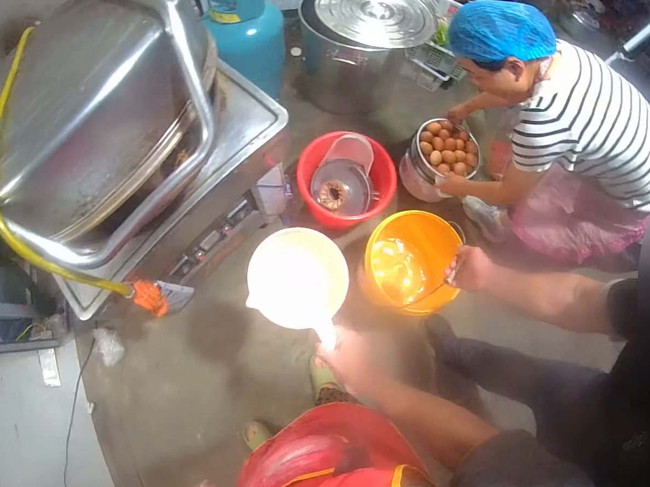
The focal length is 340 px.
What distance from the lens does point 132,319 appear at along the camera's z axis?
1.18 meters

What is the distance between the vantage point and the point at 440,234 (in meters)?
1.03

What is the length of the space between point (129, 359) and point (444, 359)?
4.261ft

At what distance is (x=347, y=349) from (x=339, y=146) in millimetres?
843

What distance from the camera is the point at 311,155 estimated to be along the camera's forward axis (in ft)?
3.64

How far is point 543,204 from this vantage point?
0.92 m

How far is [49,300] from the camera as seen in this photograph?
1076 mm

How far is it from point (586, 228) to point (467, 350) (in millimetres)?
628

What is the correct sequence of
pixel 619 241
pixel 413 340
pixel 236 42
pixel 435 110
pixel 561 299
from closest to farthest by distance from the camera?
pixel 561 299, pixel 619 241, pixel 236 42, pixel 413 340, pixel 435 110

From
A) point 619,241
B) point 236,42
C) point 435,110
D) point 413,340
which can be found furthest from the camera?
point 435,110

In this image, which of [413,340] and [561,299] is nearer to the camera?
[561,299]

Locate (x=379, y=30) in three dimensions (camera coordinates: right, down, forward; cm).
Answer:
(20.4, -80.0, 105.3)

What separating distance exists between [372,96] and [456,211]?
653 mm

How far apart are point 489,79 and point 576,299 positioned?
454 millimetres

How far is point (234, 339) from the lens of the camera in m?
1.18

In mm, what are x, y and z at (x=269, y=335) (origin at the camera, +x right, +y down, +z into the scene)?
(-201, 334, 1178)

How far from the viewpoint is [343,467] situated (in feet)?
1.21

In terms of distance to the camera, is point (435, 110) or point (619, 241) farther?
point (435, 110)

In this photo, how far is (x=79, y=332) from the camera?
3.649 ft

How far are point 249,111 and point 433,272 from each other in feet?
2.68

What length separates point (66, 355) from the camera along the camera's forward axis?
109.5cm

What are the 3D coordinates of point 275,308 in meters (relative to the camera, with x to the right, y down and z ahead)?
(-0.078, 0.101, 0.517)

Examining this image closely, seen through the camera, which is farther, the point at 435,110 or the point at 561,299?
the point at 435,110
